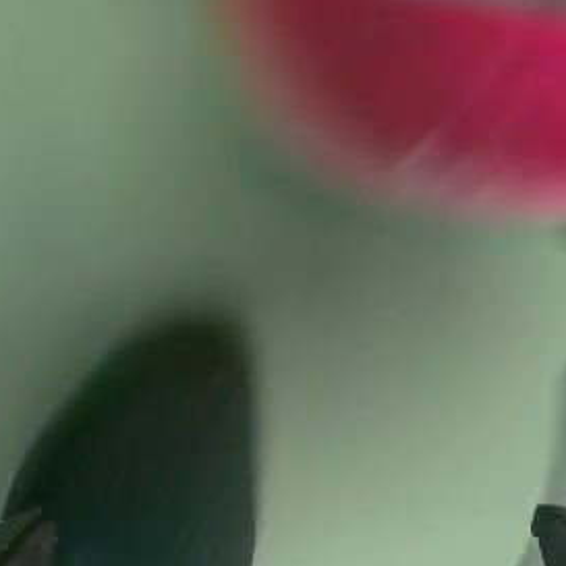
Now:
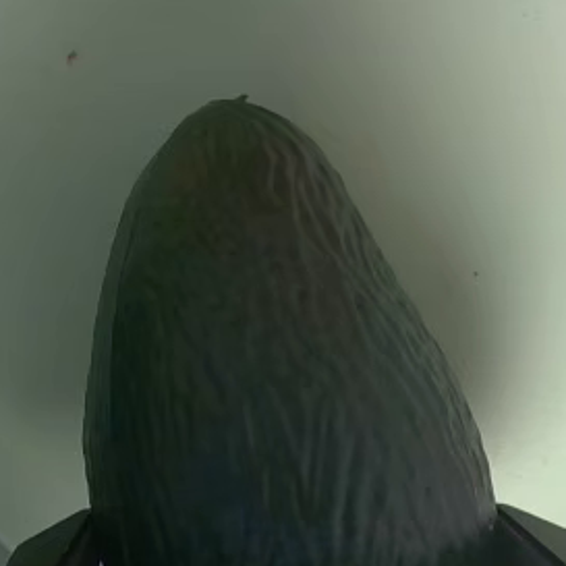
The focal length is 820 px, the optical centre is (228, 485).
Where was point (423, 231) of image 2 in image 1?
[301, 393]
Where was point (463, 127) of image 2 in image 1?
[344, 340]
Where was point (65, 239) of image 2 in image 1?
[71, 311]
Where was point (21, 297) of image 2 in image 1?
[26, 337]
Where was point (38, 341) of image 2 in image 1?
[26, 369]
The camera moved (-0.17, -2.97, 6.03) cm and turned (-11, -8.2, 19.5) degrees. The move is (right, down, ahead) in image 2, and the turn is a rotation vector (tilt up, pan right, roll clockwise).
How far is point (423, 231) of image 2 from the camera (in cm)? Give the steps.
Same point in image 1: (301, 393)
Lens distortion: small
With the camera's turn undone = (301, 393) rotated by (11, 8.2, -19.5) degrees = (360, 186)
Disparity in x = 360 - 423 = -63 px
Pixels from centre = 360 - 228 = 132 px
Depth = (focal length * move right - pixels from centre * move ahead) / disparity = (820 * (-0.17) - 132 * 6.03) / (-63) = (-139.4 - 795.96) / (-63) = -935.36 / (-63) = 14.8 cm
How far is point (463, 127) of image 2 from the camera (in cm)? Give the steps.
Same point in image 1: (344, 340)
Lens distortion: small
With the camera's turn undone = (344, 340) rotated by (11, 8.2, -19.5) degrees = (387, 111)
Disparity in x = 387 - 463 = -76 px
Pixels from centre = 387 - 228 = 159 px
Depth = (focal length * move right - pixels from centre * move ahead) / disparity = (820 * (-0.17) - 159 * 6.03) / (-76) = (-139.4 - 958.77) / (-76) = -1098.17 / (-76) = 14.4 cm
